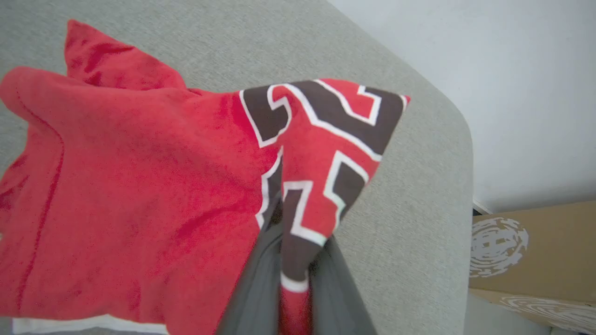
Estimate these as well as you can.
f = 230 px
<question>Of the spot at pixel (42,239) and the spot at pixel (522,123), which lies nearer to the camera? Format: JSON</question>
<answer>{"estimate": "spot at pixel (42,239)"}</answer>
<question>Depth reading at the spot at pixel (389,275) (inches)? Format: JSON</question>
<answer>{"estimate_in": 8.8}</answer>
<question>Can you tell how far the garment at pixel (139,186) is from the camera (inches)? Format: JSON</question>
<answer>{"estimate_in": 5.7}</answer>
<question>what is distance between the garment at pixel (139,186) and the spot at pixel (118,56)
Use inches. Format: JSON</question>
<answer>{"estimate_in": 4.0}</answer>
<question>Work out how far the spot at pixel (290,44) is from the camera's viewpoint. Use inches. Format: JSON</question>
<answer>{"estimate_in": 10.2}</answer>
<question>Please compute the straight-line distance between the spot at pixel (290,44) and the spot at pixel (42,239). Use inches. Format: JSON</question>
<answer>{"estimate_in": 10.7}</answer>
<question>distance camera the spot at pixel (118,56)
Use inches. Format: JSON</question>
<answer>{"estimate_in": 6.5}</answer>
